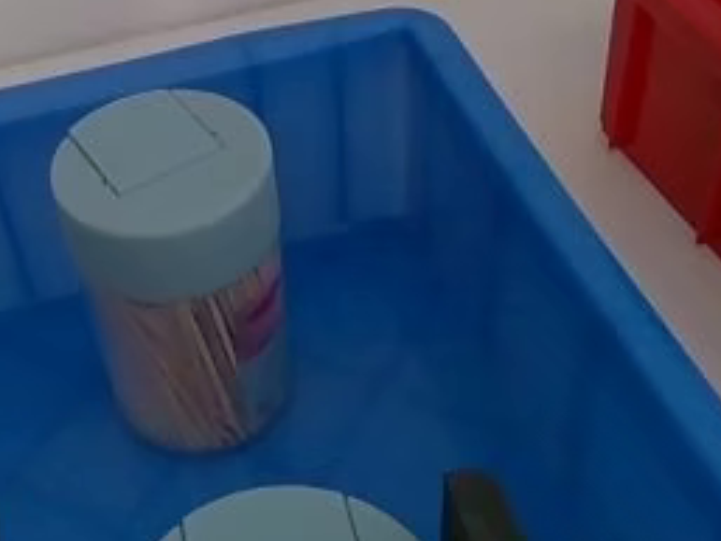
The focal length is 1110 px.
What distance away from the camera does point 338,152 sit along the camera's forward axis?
1.030 ft

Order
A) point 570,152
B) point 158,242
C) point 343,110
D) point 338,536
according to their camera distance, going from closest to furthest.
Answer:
point 338,536 < point 158,242 < point 343,110 < point 570,152

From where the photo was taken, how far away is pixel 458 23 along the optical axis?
418mm

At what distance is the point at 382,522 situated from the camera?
0.581 feet

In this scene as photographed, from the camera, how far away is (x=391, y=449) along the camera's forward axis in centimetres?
28.2

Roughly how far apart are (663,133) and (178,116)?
16.0cm

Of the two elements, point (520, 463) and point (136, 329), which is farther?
point (520, 463)

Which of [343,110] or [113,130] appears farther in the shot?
[343,110]

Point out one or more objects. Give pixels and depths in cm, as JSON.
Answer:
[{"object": "blue box", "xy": [450, 346], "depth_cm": 30.3}]

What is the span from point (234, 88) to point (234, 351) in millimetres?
76

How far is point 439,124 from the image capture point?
28.8cm

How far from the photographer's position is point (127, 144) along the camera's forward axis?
235 millimetres

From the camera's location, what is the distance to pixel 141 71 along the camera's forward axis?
0.916 feet

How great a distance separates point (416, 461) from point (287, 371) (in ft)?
0.12

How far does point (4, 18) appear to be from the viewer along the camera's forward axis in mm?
386

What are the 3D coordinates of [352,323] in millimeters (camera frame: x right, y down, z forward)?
(-3, 14, 309)

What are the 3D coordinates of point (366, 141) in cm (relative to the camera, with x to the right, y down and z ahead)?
(0.1, -3.6, 31.4)

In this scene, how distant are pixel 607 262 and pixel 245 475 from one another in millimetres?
103
